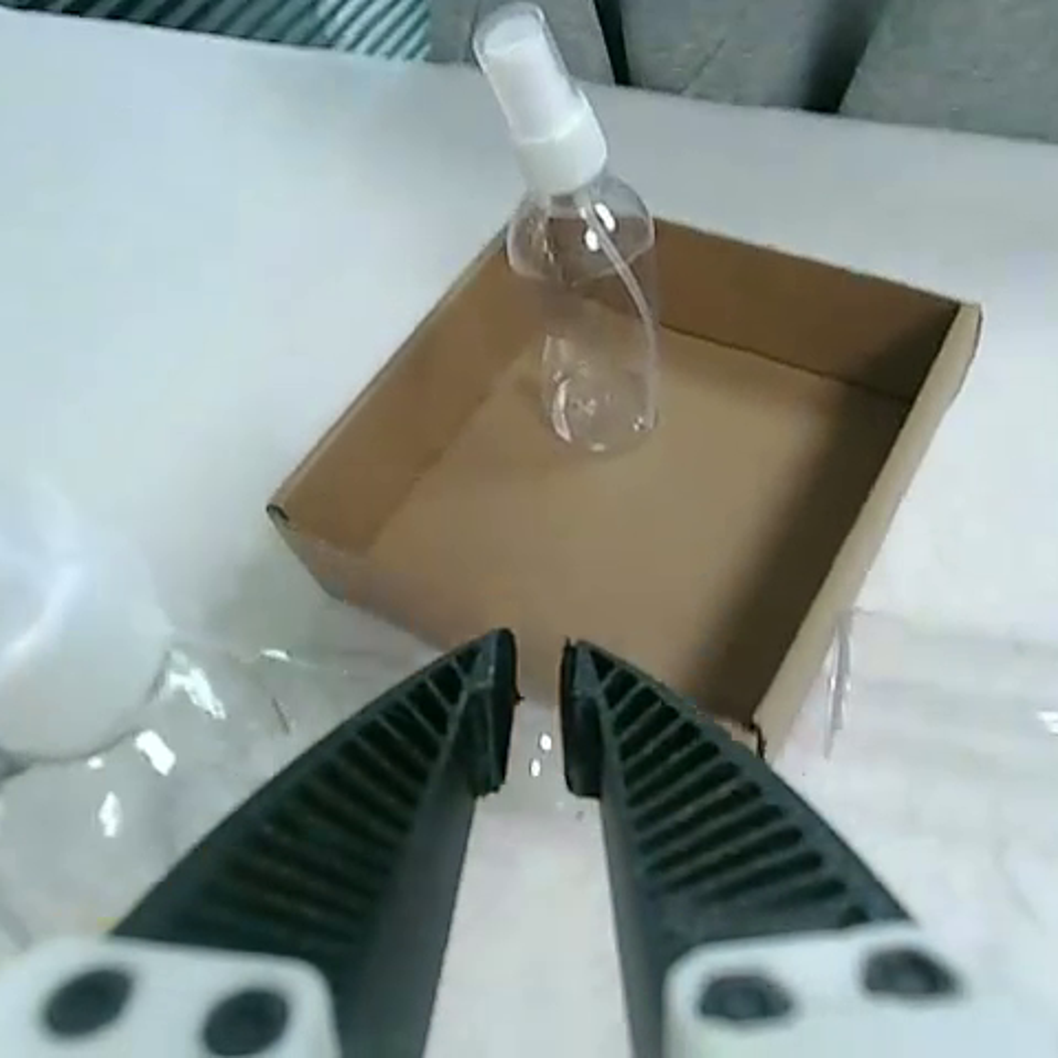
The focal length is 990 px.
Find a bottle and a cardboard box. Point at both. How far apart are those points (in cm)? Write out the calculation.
Bottle: at (583, 225), depth: about 27.8 cm
Cardboard box: at (704, 552), depth: about 32.6 cm
Gap across the image: about 10.1 cm
Depth gap = 32.6 - 27.8 = 4.8 cm
Distance = sqrt(gap across the image^2 + depth gap^2) = sqrt(10.1^2 + 4.8^2) = 11.2 cm
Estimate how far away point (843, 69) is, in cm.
44.5
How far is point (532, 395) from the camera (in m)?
0.37
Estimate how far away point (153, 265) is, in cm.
43.1
